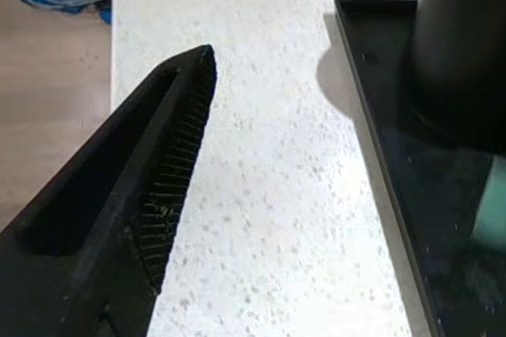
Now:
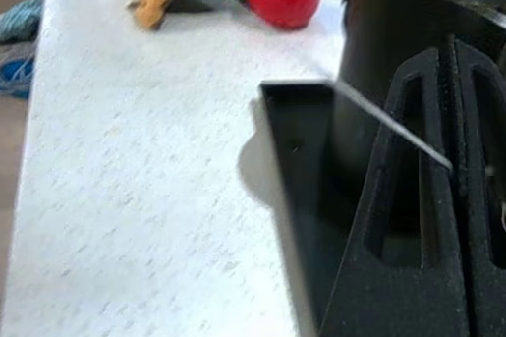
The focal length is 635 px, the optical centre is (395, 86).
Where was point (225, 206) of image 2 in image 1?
[307, 115]
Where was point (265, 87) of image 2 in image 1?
[340, 2]
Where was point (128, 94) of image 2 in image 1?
[204, 4]
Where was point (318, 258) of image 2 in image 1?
[401, 167]
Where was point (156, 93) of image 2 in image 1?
[231, 4]
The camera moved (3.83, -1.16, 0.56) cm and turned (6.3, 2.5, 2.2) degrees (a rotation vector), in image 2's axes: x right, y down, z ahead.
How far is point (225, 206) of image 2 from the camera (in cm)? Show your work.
Match in image 1: (307, 115)
Lens distortion: small
With the camera's turn undone = (307, 115) rotated by (-6.3, -2.5, -2.2) degrees = (280, 190)
Shift in x = 280 - 225 = 55 px
Pixels from centre = 280 - 395 = -115 px
Depth = (focal length * move right - pixels from centre * move ahead) / shift = (635 * 3.83 - (-115) * 0.56) / 55 = (2432.05 - (-64.4)) / 55 = 2496.45 / 55 = 45.4 cm
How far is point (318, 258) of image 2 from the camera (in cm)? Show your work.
Match in image 1: (401, 167)
Lens distortion: small
With the camera's turn undone = (401, 167) rotated by (-6.3, -2.5, -2.2) degrees = (378, 240)
Shift in x = 378 - 318 = 60 px
Pixels from centre = 378 - 395 = -17 px
Depth = (focal length * move right - pixels from centre * move ahead) / shift = (635 * 3.83 - (-17) * 0.56) / 60 = (2432.05 - (-9.52)) / 60 = 2441.57 / 60 = 40.7 cm
